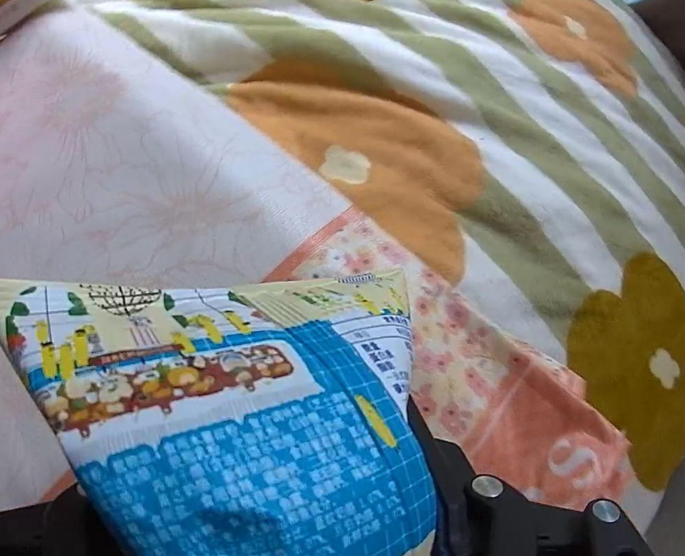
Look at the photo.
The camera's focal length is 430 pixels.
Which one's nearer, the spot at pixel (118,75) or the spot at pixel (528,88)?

spot at pixel (118,75)

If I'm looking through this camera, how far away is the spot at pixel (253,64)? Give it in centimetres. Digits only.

40.1

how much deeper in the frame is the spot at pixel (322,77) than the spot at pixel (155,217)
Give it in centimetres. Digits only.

24.9

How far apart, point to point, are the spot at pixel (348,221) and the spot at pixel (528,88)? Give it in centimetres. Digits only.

43.8

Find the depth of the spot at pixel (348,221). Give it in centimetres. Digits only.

19.4

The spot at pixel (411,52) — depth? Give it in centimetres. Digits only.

44.2

